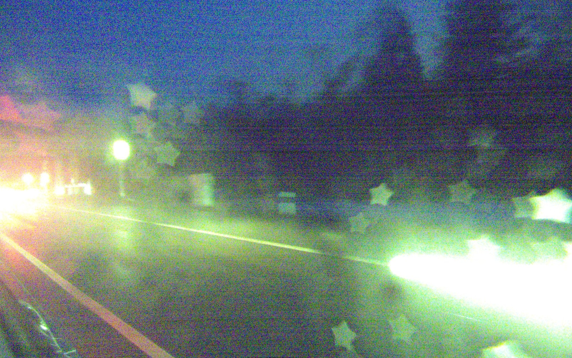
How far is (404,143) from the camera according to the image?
1485 centimetres

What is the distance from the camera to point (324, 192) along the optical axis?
56.6ft

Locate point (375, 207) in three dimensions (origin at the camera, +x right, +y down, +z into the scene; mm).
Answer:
(4416, 1347, 13961)

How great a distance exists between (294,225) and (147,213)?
8311mm

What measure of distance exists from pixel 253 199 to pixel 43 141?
29.7 m

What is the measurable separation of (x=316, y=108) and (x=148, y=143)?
4216 centimetres

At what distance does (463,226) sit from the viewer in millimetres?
9950

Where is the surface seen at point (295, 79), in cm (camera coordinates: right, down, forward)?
(8, -56, 175)

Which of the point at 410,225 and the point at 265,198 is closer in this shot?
the point at 410,225

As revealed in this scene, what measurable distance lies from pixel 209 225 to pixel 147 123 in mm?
71442

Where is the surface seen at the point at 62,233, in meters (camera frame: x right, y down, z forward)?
(-6.30, 1.55, 8.54)

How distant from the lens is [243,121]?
3439 cm

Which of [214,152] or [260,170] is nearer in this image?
[260,170]

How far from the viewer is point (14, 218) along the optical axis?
13.3m

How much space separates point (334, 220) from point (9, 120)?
925 inches

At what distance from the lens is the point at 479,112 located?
57.5ft

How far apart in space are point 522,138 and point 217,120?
26.0m

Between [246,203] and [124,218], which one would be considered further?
[246,203]

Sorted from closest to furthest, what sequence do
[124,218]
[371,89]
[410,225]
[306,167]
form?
1. [371,89]
2. [410,225]
3. [124,218]
4. [306,167]

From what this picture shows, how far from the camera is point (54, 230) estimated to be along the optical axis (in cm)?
921

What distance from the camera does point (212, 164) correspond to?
1055 inches

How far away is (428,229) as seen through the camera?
29.5 feet

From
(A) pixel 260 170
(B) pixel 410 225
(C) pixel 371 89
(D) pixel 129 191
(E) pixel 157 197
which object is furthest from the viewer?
(D) pixel 129 191
